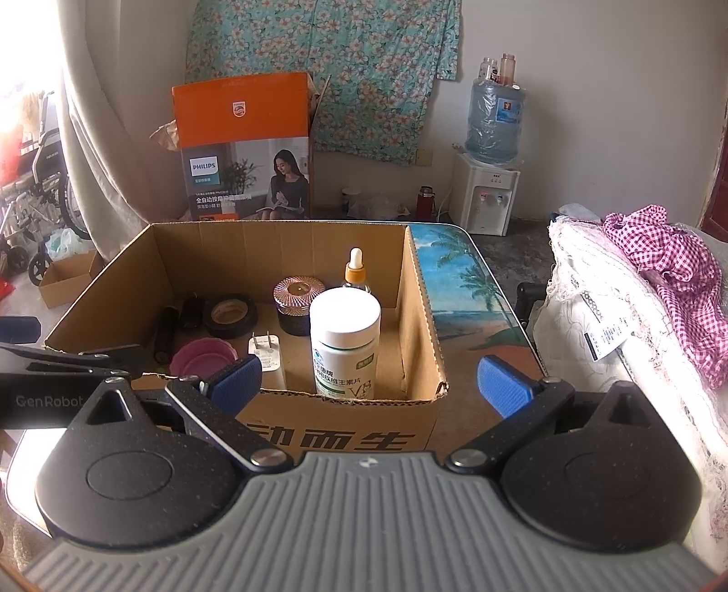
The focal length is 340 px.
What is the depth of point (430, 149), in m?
1.693
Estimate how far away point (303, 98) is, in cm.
93.9
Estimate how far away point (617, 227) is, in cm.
46.5
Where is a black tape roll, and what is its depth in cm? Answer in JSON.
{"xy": [231, 315], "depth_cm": 38.8}
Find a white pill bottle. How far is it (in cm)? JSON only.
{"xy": [345, 315], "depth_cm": 24.6}
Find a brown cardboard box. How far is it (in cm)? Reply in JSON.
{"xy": [82, 270], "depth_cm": 115.3}
